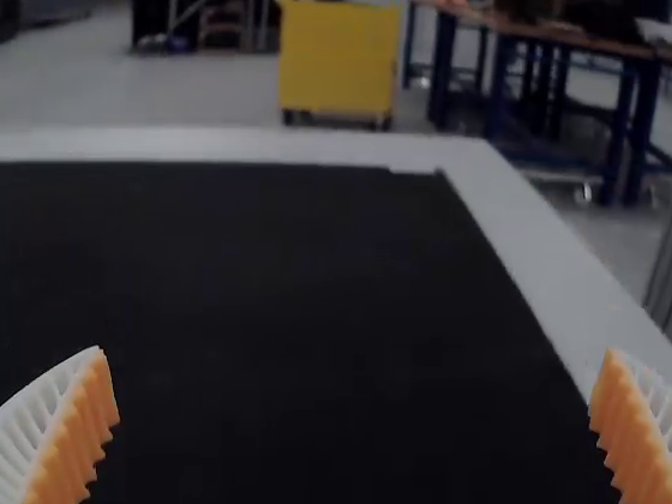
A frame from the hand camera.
Tell me whether the point at (169, 144) is closer to the camera than the point at (623, 4).
Yes.

Is the point at (474, 342) in excess of 50 in from the lens?
No.

The point at (157, 153) closer than the point at (177, 342)?
No.

Does the camera see the point at (213, 221) at a greater distance than the point at (204, 373)?
Yes.

Taking depth into account, what's the distance between the point at (623, 4) and the point at (204, 373)?
140.1 in.

